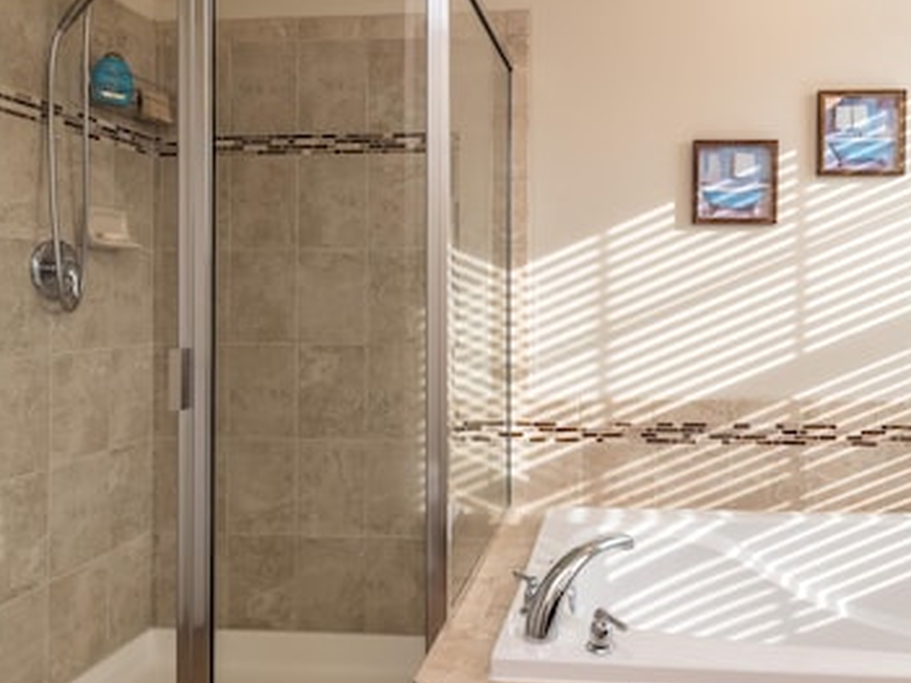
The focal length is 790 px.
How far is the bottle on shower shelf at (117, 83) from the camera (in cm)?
175.9
